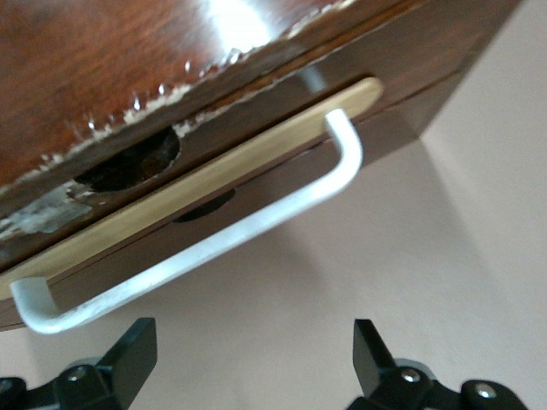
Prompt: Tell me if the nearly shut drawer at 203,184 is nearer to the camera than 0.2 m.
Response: Yes

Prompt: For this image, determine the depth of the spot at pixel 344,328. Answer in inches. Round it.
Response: I'd say 11 in.

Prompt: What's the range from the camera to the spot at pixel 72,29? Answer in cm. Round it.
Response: Roughly 10 cm from the viewpoint.

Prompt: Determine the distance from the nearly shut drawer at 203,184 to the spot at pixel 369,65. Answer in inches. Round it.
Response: About 3 in apart.

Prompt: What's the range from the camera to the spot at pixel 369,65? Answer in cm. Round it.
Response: The depth is 13 cm.

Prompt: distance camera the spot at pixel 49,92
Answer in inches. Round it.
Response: Roughly 4 in.

